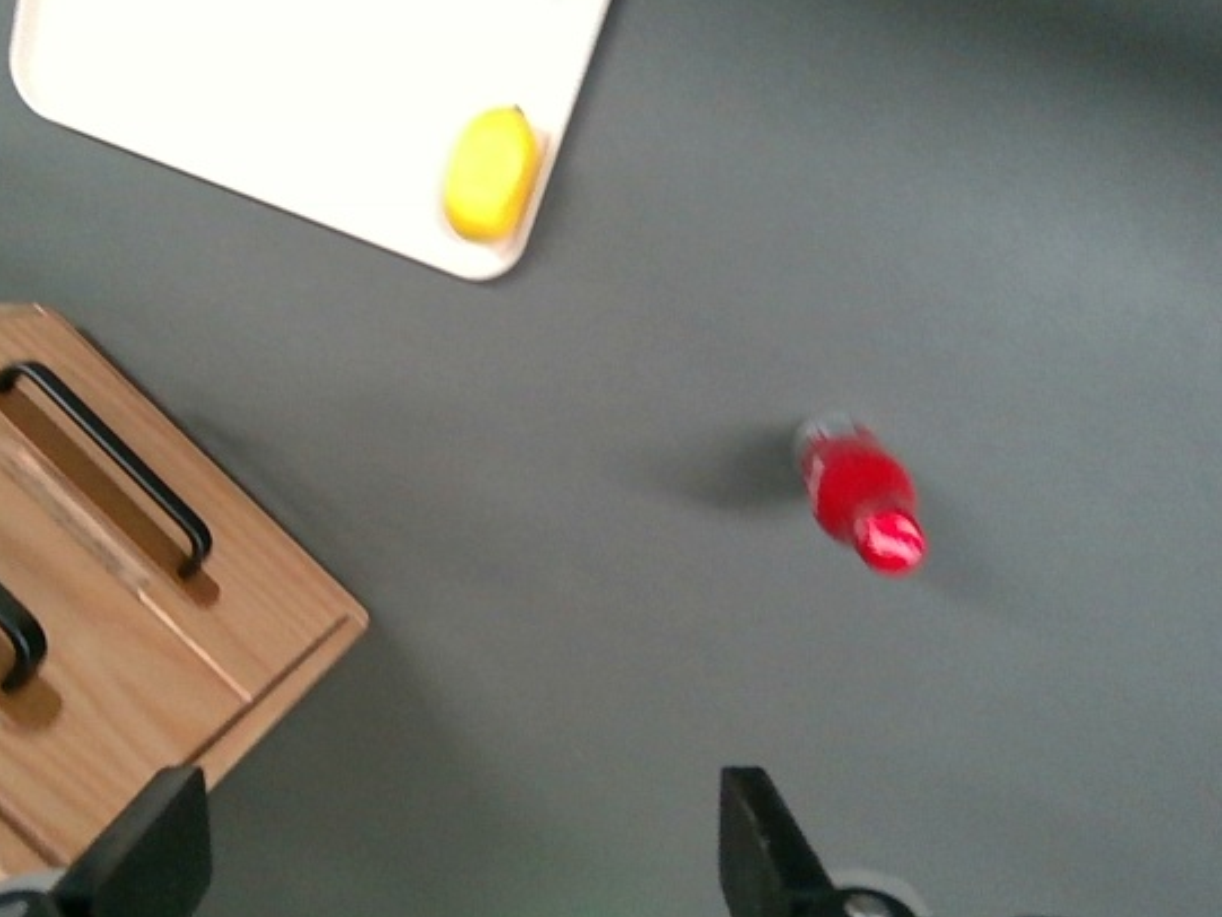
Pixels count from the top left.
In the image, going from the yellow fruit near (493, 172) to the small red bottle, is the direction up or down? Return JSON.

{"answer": "down"}

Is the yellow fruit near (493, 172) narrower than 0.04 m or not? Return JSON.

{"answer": false}

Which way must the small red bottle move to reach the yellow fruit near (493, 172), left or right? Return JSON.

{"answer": "left"}

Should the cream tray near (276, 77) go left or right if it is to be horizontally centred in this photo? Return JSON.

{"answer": "right"}

